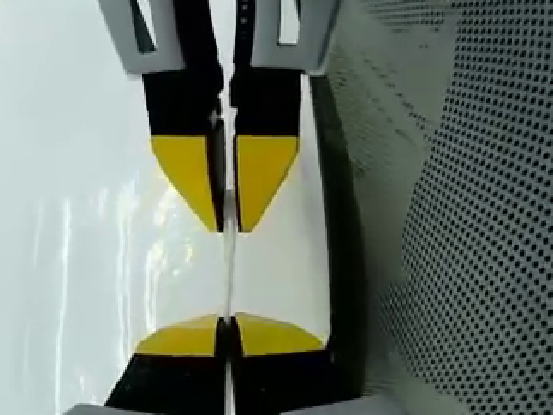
[request] Does the white table located at 5,300 sit beyond the 460 mm mark from the camera?
[reply] No.
[request] In this picture, how far from the camera is the point at 209,264, in millimeters? Just the number.
[reply] 218
[request] I want to know how far the point at 71,359 is from the camera. I need it in millimeters. Just the number.
[reply] 210
[request] Checking: how far is the white table located at 5,300 from the point at 71,359, in millimeters? Just the number.
[reply] 94
[request] Check which of the point at 72,132 and the point at 165,247 is farther from the camera.
[reply] point at 72,132
